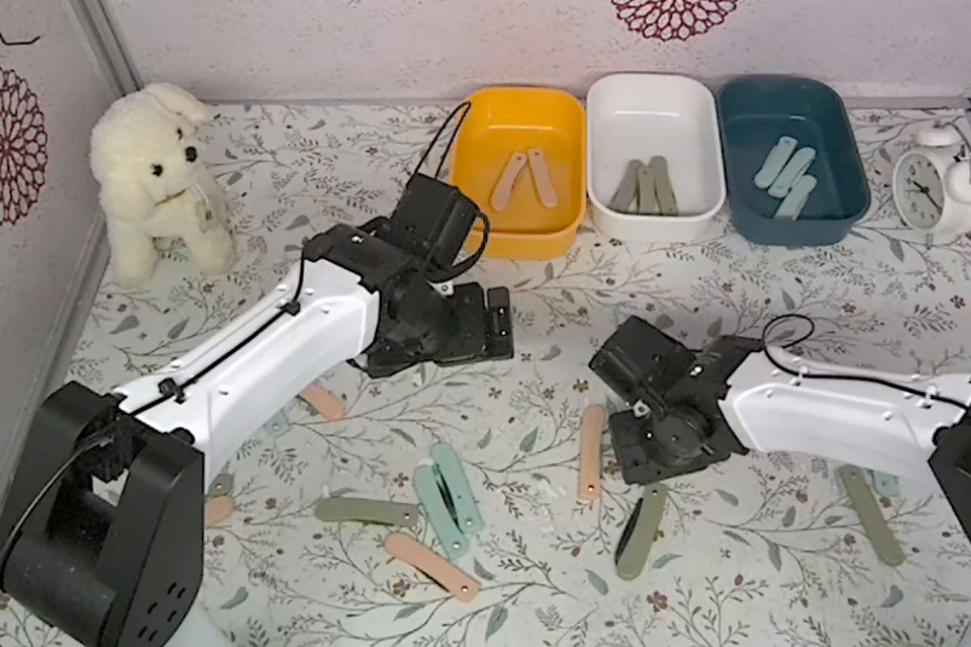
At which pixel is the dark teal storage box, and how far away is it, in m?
(758, 114), 1.191 m
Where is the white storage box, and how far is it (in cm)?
(639, 115), 121.7 cm
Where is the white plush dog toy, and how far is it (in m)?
(152, 182), 0.930 m
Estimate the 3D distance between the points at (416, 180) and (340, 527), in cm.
38.0
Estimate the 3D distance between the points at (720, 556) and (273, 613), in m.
0.420
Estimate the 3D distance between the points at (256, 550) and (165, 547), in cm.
45.0
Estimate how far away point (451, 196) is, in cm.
71.3
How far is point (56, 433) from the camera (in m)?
0.460
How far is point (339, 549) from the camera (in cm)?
86.2
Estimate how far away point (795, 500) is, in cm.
89.2
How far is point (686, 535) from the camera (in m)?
0.871
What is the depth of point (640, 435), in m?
0.820
